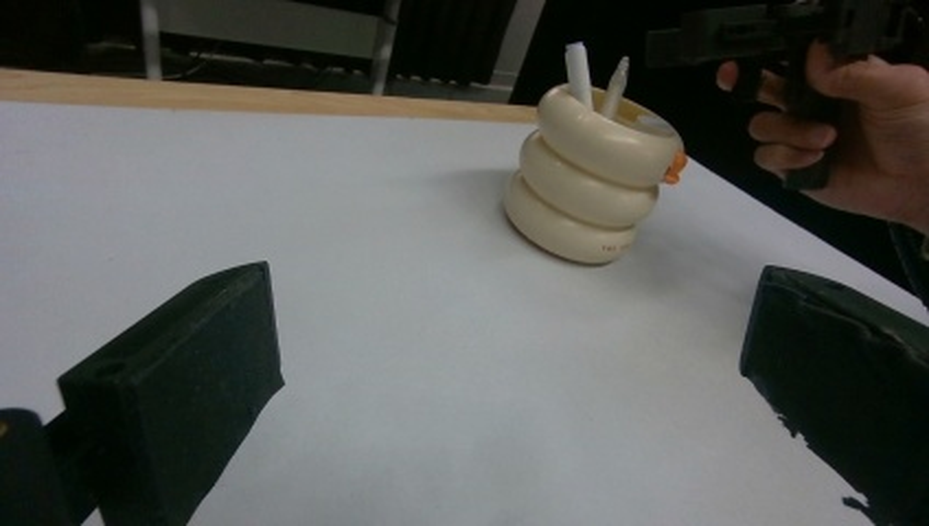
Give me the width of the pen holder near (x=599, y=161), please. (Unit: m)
0.095
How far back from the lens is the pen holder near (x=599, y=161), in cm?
28.8
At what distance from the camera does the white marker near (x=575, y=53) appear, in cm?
28.8
